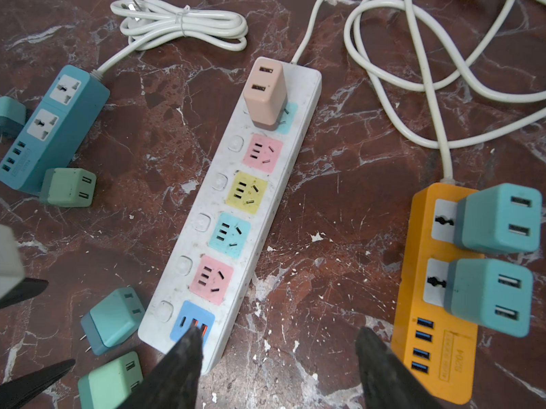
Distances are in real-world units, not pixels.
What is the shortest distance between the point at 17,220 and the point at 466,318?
49.1 centimetres

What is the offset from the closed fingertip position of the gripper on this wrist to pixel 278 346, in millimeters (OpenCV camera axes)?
(5, 79, 130)

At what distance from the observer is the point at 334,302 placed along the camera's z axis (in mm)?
224

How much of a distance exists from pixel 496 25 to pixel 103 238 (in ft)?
1.63

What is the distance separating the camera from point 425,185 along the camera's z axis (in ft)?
0.77

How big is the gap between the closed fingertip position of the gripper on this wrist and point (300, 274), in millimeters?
145

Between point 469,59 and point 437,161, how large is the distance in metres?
0.11

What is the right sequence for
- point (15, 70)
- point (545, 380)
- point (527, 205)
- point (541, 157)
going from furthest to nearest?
point (15, 70)
point (541, 157)
point (545, 380)
point (527, 205)

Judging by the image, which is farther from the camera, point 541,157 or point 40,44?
point 40,44

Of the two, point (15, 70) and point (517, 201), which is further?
point (15, 70)

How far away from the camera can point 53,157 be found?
0.960ft

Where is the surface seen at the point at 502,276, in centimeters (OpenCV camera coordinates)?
(14.6, 4.3, 14.5)

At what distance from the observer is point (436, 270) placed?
190 millimetres

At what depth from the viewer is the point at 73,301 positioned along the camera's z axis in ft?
0.88

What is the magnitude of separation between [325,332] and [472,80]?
285 mm

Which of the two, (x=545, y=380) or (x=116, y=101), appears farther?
(x=116, y=101)

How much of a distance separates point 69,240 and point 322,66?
1.208ft

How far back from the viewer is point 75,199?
0.889 feet

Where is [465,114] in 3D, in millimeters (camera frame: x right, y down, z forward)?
(205, -89, 244)

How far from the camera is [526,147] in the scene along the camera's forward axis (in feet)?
0.75

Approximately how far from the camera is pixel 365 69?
264mm

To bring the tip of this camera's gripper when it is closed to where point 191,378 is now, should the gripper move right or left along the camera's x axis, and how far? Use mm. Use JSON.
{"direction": "left", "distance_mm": 29}

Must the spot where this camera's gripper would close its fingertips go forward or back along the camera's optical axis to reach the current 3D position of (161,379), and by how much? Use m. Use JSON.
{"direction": "back", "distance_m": 0.026}

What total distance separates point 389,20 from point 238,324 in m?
0.37

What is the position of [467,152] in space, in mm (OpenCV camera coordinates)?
(201, -50, 235)

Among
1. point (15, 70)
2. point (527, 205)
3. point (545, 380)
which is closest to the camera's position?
point (527, 205)

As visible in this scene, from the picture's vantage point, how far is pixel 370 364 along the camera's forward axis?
8.0cm
